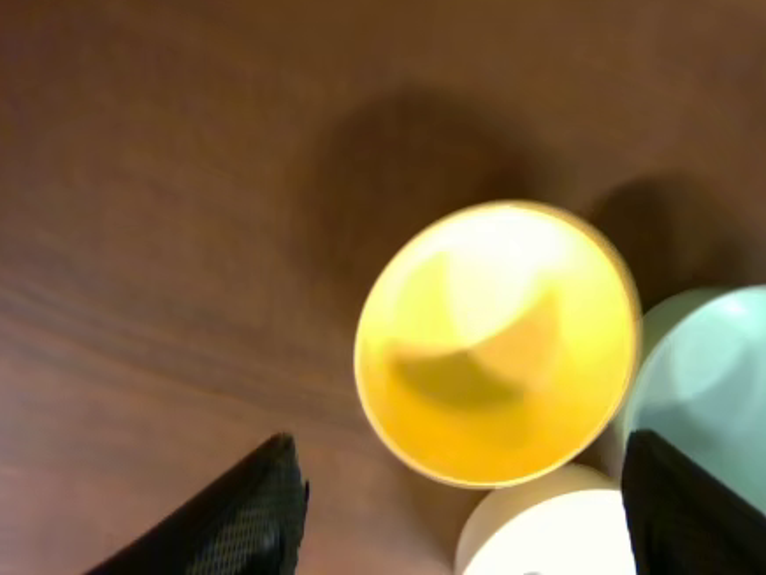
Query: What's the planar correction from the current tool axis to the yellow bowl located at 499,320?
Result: right by 0.015 meters / down by 0.080 meters
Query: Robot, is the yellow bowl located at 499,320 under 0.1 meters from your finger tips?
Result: nope
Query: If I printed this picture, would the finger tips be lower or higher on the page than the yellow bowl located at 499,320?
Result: lower
